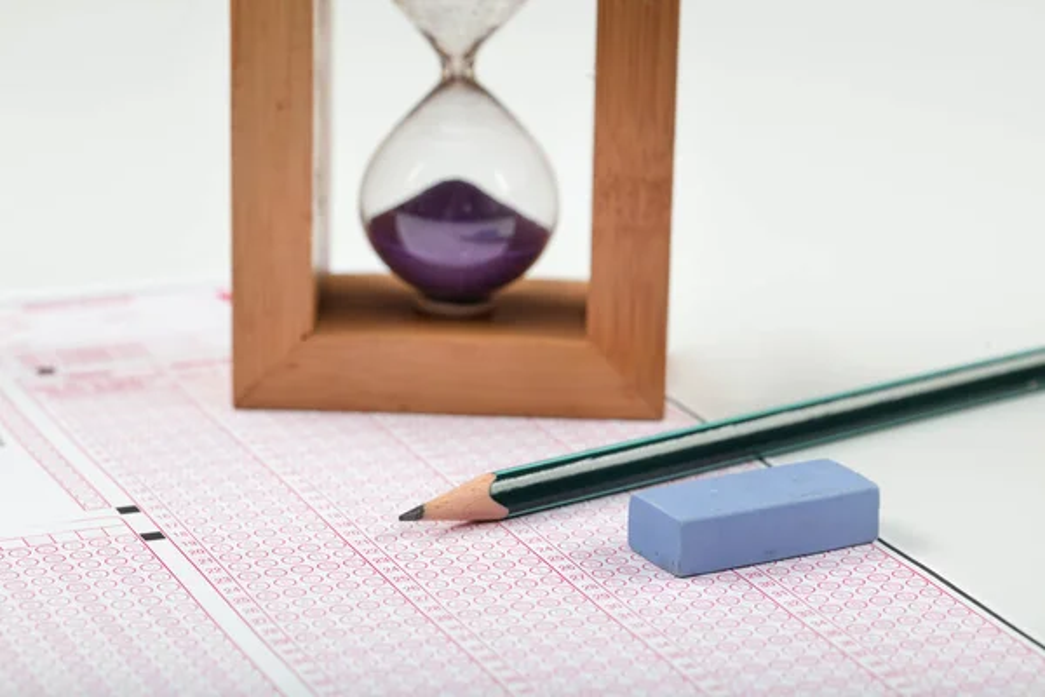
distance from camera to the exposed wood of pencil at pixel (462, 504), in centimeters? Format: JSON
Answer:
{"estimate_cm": 52.8}
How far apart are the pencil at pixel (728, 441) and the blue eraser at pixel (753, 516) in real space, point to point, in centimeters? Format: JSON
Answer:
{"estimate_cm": 4.2}
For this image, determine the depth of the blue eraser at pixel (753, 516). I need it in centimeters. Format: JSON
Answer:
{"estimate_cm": 51.7}
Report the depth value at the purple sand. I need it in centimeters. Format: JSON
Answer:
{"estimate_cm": 59.6}
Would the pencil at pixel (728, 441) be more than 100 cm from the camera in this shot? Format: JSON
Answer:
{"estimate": false}
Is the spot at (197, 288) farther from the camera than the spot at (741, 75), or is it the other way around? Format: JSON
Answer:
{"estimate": "spot at (741, 75)"}
